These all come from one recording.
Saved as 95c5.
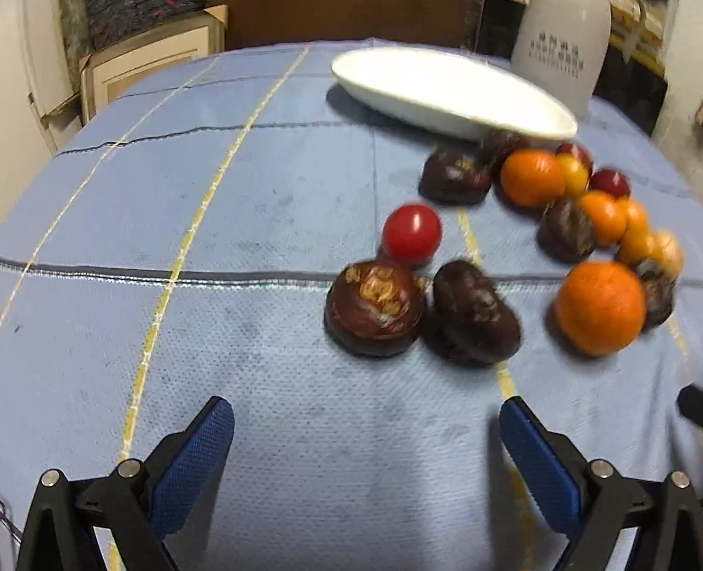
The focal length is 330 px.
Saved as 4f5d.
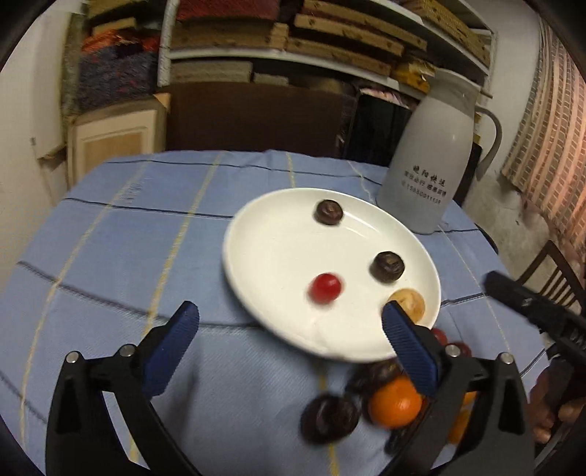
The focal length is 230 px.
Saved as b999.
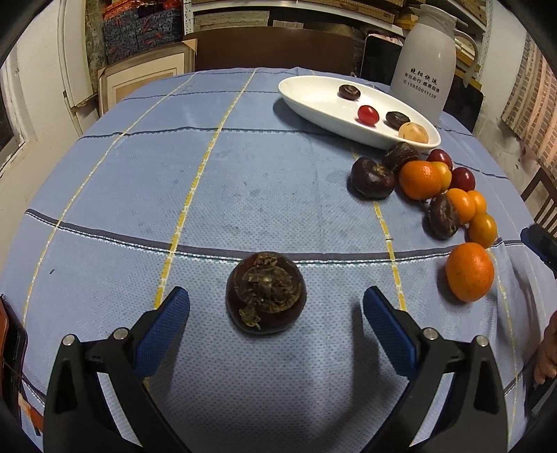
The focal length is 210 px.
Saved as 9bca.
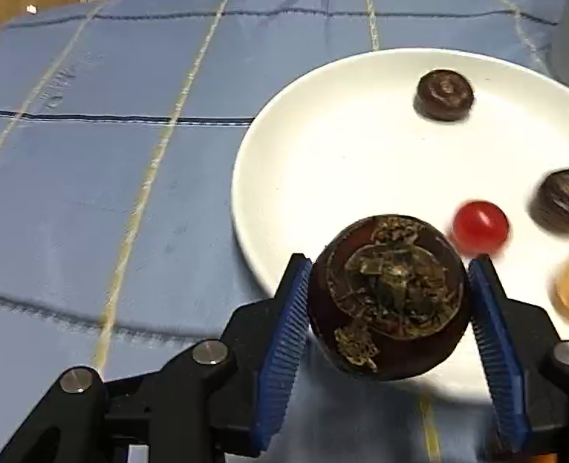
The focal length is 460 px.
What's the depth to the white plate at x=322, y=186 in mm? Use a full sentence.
Seen from the camera, the white plate at x=322, y=186 lies at a depth of 269 mm.
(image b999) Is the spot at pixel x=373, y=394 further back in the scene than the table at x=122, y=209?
No
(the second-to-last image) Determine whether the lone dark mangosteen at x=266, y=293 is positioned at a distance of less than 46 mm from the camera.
No
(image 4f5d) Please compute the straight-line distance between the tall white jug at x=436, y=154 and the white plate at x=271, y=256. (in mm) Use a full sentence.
In the real scene, the tall white jug at x=436, y=154 and the white plate at x=271, y=256 are separated by 296 mm, point to point.
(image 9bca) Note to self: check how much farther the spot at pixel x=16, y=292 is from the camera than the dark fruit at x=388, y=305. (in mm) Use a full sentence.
Measured from the camera, the spot at pixel x=16, y=292 sits behind the dark fruit at x=388, y=305 by 143 mm.
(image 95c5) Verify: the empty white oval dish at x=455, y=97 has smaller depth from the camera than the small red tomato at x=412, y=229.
No
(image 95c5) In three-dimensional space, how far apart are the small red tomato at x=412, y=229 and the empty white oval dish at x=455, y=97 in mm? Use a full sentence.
Measured point to point, the small red tomato at x=412, y=229 and the empty white oval dish at x=455, y=97 are 270 mm apart.
